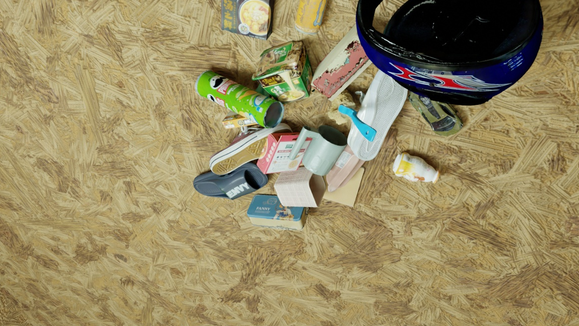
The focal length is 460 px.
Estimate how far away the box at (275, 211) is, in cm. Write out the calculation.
Opposite edges: (247, 209), (306, 216)
Actual size across the view ≈ 17.5 cm
Size in the image = sqrt((306 - 247)^2 + (216 - 209)^2) = 59 px
Distance = focal length * actual size / size in the image = 460 * 17.5 / 59 = 136.4 cm
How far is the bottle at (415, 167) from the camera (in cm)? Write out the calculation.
Opposite edges: (394, 162), (438, 177)
Actual size across the view ≈ 11.7 cm
Size in the image = sqrt((438 - 394)^2 + (177 - 162)^2) = 46 px
Distance = focal length * actual size / size in the image = 460 * 11.7 / 46 = 117.0 cm
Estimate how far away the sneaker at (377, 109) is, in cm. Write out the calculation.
Opposite edges: (395, 80), (355, 156)
Actual size across the view ≈ 19.9 cm
Size in the image = sqrt((395 - 355)^2 + (156 - 80)^2) = 86 px
Distance = focal length * actual size / size in the image = 460 * 19.9 / 86 = 106.4 cm
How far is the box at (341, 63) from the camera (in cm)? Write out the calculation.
Opposite edges: (358, 36), (312, 87)
Actual size across the view ≈ 15.1 cm
Size in the image = sqrt((358 - 312)^2 + (87 - 36)^2) = 69 px
Distance = focal length * actual size / size in the image = 460 * 15.1 / 69 = 100.7 cm
